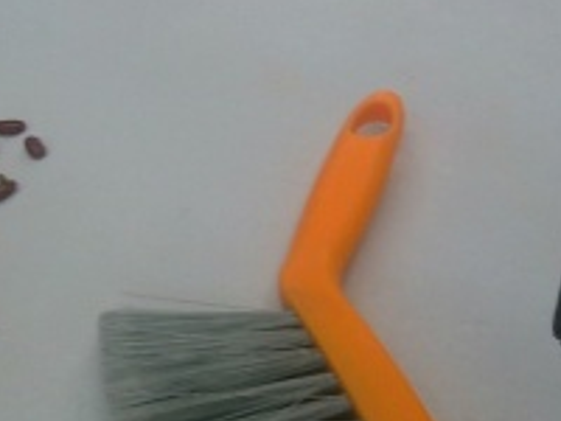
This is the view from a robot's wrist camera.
what is distance of the spot at pixel 262,296 to the camera
In mm, please.
about 203 mm
What's the depth of the spot at pixel 77,158 in this frame in mm?
about 269 mm
Does the spot at pixel 534,54 fall at a range of less than 400 mm from the camera? (Y/N)
Y
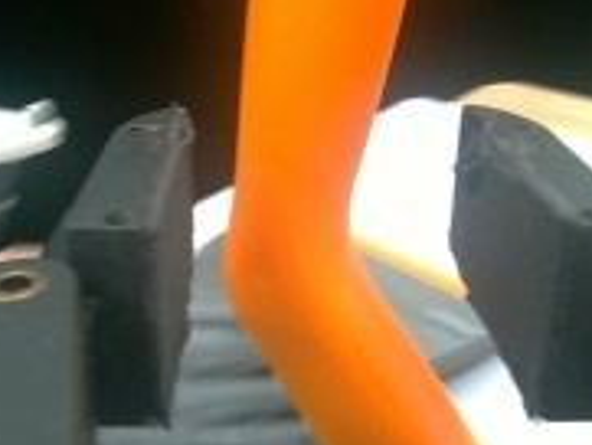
what is distance of the spot at pixel 580,178 to the camera
In mm, please.
about 81 mm
What's the depth of the spot at pixel 384,276 in this frame in mm?
about 419 mm
Does the spot at pixel 217,443 fall at a range of less than 600 mm from the camera? (Y/N)
Y
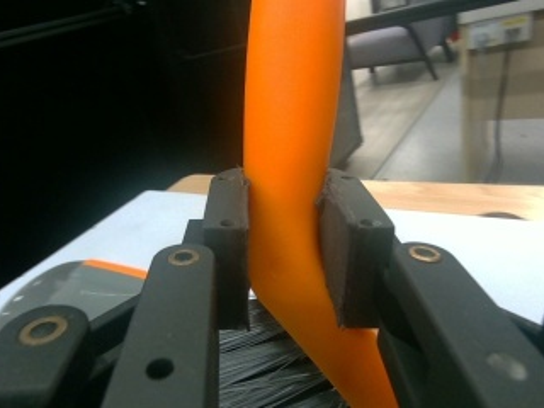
what is distance of the spot at pixel 254,85 to the camera
In mm, please.
about 93 mm
What's the depth of the spot at pixel 77,133 in this frame in mm?
about 975 mm
Does the spot at pixel 396,150 fall at a range of less than 3000 mm from the camera? (Y/N)
Y
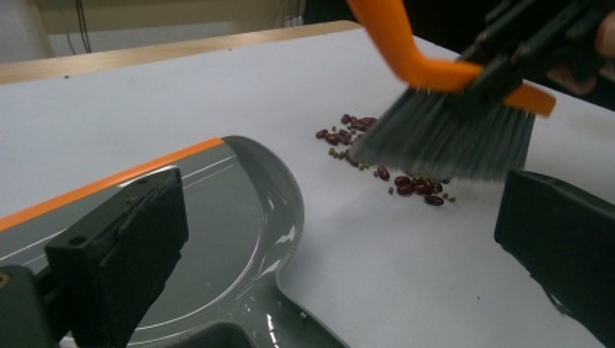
what is distance of the spot at pixel 163,106 to the camera
In mm, please.
about 310 mm
What's the depth of the spot at pixel 87,174 in this frame in mm?
about 227 mm
Does the spot at pixel 200,19 fall at a range of less than 2100 mm from the camera? (Y/N)
Y
